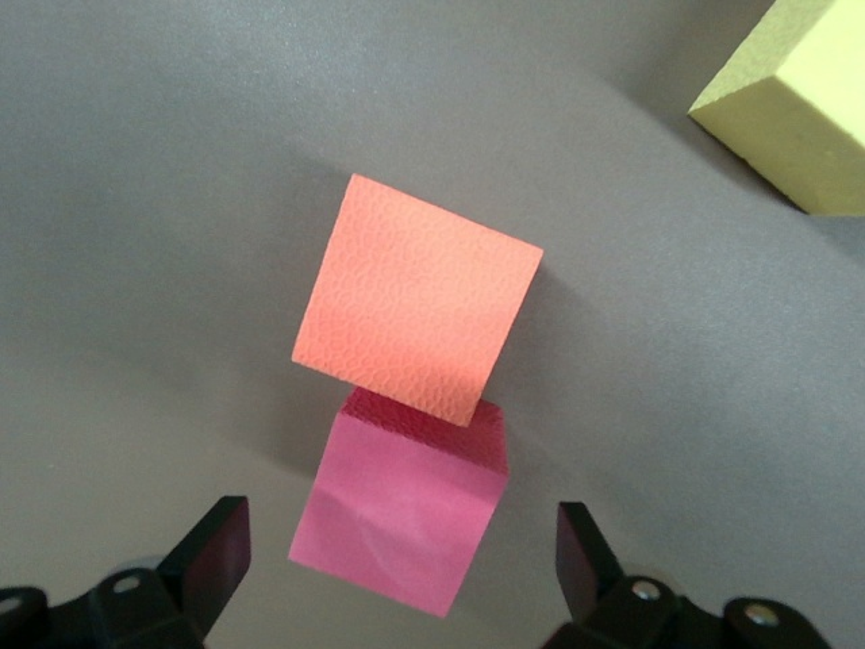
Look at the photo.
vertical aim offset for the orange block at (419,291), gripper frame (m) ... up: 0.07
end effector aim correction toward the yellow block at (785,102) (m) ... right: 0.11; up: 0.13
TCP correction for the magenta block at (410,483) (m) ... right: 0.00; up: 0.01
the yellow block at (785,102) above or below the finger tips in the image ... above
